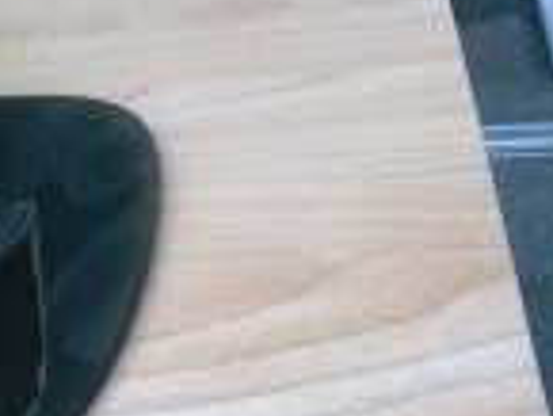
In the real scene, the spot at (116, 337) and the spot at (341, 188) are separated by 7.4 centimetres, point to point.
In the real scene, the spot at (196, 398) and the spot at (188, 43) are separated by 17.6 centimetres, point to point.
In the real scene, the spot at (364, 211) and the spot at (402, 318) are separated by 4.1 centimetres, point to point.
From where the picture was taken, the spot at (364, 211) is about 21.5 centimetres away.
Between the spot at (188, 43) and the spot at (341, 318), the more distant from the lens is the spot at (188, 43).
